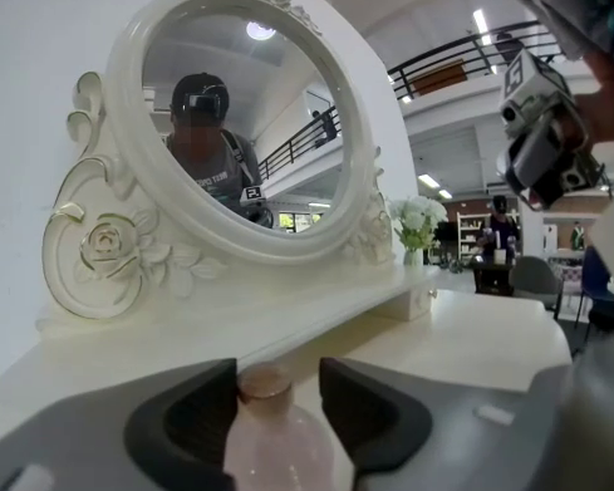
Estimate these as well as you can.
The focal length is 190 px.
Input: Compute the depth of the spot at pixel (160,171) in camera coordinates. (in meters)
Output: That's 0.172 m.
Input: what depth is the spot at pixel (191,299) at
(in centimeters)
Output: The spot at pixel (191,299) sits about 19.5 cm away.
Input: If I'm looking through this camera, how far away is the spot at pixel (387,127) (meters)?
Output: I'd estimate 0.696 m.
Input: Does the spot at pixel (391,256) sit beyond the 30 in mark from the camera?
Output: nope
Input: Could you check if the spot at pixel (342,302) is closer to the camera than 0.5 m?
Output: yep
